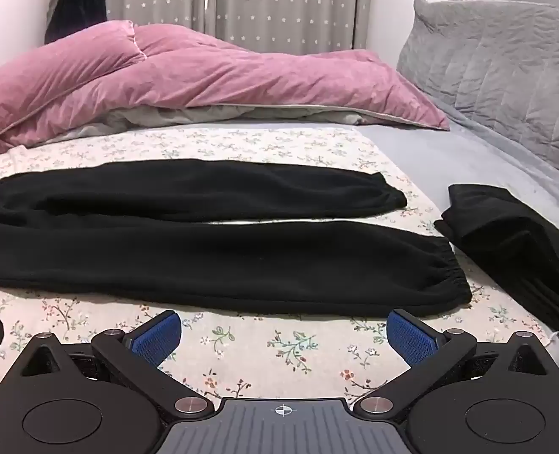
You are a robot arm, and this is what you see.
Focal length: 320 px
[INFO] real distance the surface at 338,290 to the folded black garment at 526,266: 0.258 m
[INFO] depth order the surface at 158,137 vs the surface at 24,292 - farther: the surface at 158,137
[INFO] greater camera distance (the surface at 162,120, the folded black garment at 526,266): the surface at 162,120
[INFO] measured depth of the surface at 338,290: 0.318 m
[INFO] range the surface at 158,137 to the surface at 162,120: 0.105 m
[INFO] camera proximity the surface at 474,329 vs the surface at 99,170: the surface at 474,329
